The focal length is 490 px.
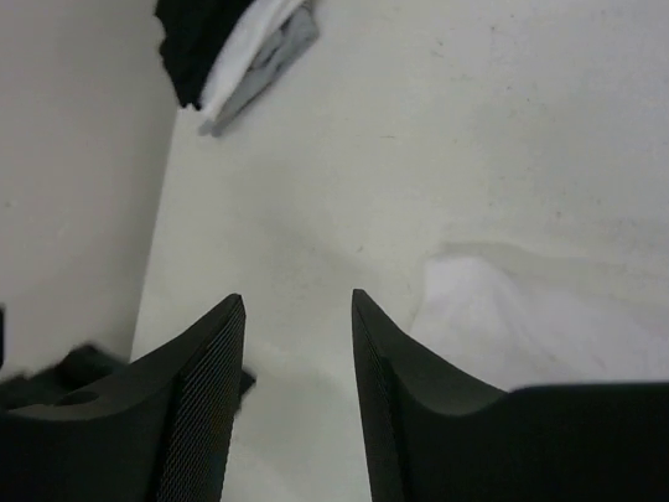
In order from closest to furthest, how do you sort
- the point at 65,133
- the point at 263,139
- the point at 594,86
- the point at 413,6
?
the point at 594,86, the point at 413,6, the point at 263,139, the point at 65,133

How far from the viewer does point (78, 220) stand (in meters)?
0.662

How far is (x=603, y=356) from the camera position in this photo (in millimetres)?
246

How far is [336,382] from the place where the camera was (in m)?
0.378

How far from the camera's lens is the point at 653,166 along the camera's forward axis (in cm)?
23.9

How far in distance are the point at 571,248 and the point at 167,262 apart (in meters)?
0.494

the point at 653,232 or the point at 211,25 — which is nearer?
the point at 653,232

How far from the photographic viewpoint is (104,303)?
0.710 meters

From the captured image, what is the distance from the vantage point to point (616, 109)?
0.829 feet

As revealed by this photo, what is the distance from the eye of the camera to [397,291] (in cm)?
34.4

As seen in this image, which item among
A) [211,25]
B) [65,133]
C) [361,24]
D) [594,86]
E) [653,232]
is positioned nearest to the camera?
[653,232]

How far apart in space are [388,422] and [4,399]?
0.790 ft

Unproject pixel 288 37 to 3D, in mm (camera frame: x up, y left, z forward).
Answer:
(196, 43, 442)

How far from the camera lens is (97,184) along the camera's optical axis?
2.193 feet

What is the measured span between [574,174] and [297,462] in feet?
0.985

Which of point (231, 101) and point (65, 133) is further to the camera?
point (65, 133)

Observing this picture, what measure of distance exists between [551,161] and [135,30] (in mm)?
612

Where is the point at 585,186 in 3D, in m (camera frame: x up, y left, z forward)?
(0.034, -0.132, 0.261)

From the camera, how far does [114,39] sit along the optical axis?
64.3 cm

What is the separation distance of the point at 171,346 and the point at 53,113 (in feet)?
2.109

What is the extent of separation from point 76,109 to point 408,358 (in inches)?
26.76

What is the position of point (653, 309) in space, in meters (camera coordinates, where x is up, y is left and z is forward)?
(-0.027, -0.149, 0.233)

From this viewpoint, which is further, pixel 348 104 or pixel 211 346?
pixel 348 104
